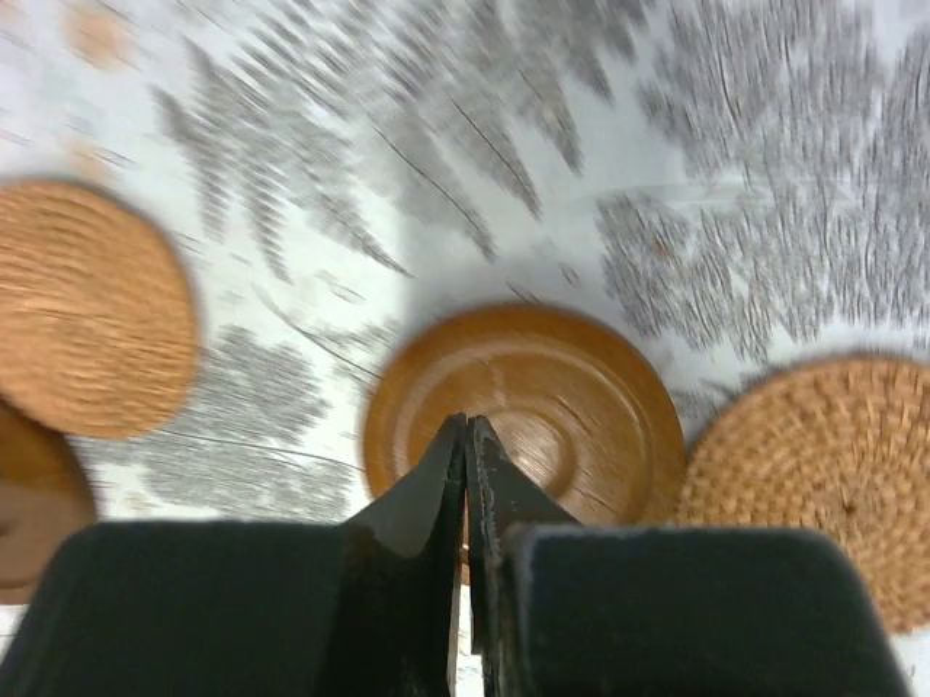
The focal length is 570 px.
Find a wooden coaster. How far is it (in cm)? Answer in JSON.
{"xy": [579, 410], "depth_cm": 18.7}
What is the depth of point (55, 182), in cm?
19.7
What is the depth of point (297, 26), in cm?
16.9
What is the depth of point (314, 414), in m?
0.211
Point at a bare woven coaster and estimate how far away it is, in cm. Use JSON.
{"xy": [98, 327], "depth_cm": 20.7}
